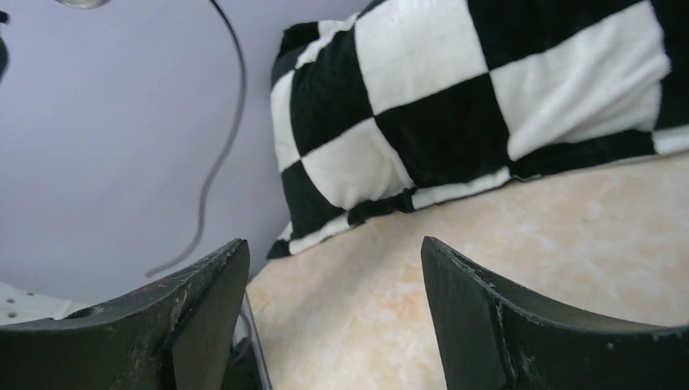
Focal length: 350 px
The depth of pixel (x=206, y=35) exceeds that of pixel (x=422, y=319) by 9.2 in.
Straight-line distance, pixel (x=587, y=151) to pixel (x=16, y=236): 34.4 in.
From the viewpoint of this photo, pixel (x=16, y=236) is 23.7 in away.
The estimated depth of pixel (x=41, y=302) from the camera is 15.0 in.
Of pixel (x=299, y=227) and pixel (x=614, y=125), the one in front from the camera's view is pixel (x=614, y=125).
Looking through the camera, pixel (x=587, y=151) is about 15.1 in away.
